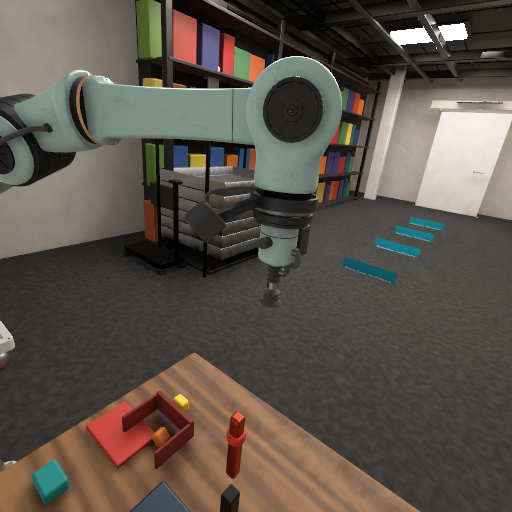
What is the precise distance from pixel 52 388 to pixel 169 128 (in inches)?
74.72

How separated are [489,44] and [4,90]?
299.76 inches

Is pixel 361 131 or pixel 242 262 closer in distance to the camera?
pixel 242 262

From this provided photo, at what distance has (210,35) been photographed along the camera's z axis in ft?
11.346

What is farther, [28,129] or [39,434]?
[39,434]

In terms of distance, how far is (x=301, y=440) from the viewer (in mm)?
673

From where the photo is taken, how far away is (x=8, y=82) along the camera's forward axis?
2.732m

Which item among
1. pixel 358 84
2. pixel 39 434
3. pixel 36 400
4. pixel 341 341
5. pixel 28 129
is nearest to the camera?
pixel 28 129

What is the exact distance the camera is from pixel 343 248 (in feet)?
14.321

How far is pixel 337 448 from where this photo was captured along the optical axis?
149.8 cm

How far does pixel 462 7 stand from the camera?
3.647 meters

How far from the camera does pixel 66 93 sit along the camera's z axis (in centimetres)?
33.4

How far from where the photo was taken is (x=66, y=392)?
1658 millimetres

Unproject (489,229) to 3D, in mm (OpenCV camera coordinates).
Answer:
(4942, -561, 6395)

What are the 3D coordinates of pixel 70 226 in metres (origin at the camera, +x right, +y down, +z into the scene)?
(-2.155, -0.343, 3.510)

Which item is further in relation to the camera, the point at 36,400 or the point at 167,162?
the point at 167,162

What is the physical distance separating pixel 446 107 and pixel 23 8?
834.3 cm

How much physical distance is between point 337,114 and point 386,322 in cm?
269.4

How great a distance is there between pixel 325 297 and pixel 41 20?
369.7cm

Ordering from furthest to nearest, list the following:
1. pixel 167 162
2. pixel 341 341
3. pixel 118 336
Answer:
pixel 167 162 > pixel 341 341 > pixel 118 336

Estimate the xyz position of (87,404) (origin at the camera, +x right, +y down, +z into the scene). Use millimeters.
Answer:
(-893, 787, 1601)

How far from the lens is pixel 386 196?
9.317 meters

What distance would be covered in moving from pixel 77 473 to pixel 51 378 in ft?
4.816
